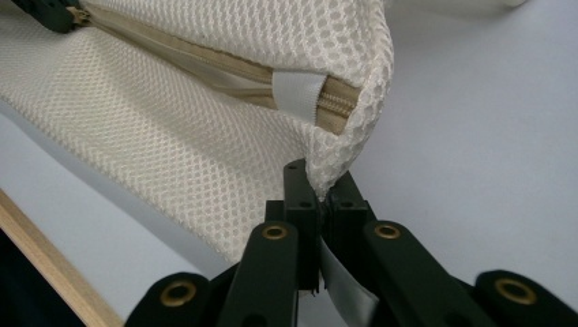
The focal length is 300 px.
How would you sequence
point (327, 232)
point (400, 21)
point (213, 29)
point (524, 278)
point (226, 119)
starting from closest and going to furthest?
point (524, 278) < point (327, 232) < point (213, 29) < point (226, 119) < point (400, 21)

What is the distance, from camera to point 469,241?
0.481 feet

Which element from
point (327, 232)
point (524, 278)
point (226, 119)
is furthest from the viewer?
point (226, 119)

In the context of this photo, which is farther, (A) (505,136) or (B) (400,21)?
(B) (400,21)

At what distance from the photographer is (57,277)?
0.459ft

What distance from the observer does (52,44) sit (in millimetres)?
204

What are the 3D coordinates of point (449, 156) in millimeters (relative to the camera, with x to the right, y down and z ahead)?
(95, -5, 174)

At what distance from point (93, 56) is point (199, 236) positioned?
15.3 centimetres

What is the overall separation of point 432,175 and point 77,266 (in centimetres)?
19.1

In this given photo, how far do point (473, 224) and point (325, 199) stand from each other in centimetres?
10.4

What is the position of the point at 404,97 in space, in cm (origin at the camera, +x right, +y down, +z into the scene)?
(7.8, -4.5, 19.7)

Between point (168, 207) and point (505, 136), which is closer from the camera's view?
point (168, 207)

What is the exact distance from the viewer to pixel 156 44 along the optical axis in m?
0.173

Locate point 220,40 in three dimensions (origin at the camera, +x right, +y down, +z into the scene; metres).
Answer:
(-0.029, -0.054, 0.127)

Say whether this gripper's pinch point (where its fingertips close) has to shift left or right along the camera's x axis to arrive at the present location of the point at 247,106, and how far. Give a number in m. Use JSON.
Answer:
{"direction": "left", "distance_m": 0.030}

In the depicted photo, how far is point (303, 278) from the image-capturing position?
0.083 metres

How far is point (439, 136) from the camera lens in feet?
0.592

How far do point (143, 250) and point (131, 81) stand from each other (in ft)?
0.342

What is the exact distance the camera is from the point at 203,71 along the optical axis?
0.543 ft

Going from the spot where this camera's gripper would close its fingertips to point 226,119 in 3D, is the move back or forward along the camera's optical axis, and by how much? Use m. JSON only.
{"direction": "forward", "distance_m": 0.047}

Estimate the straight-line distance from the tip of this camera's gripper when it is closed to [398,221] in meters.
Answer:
0.066

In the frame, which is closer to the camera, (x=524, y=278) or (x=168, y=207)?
(x=524, y=278)

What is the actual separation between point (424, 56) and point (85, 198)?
0.239 meters

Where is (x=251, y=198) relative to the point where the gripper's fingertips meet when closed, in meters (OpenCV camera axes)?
(-0.025, 0.007, 0.019)

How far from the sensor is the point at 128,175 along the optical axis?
148 mm

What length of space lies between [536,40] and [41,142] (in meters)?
0.354

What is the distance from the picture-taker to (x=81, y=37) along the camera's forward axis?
0.658 ft
